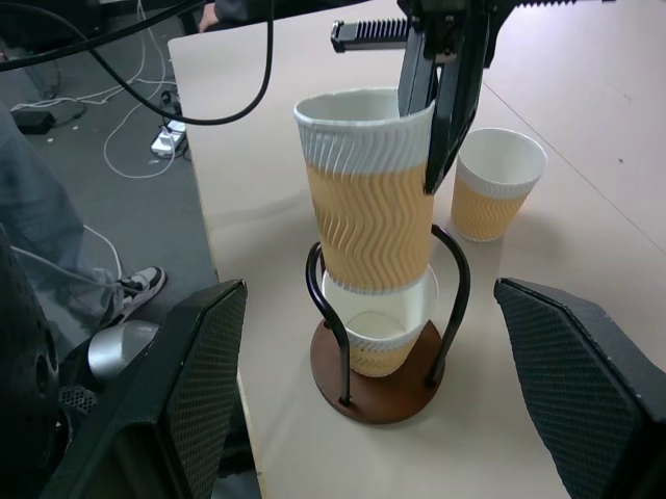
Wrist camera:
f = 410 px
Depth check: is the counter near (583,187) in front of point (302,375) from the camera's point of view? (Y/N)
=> N
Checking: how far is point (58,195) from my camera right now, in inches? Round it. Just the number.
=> 33
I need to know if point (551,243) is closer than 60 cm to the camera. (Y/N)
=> Y
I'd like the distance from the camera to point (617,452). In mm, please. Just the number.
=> 62
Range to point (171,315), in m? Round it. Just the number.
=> 0.08
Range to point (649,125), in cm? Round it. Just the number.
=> 49
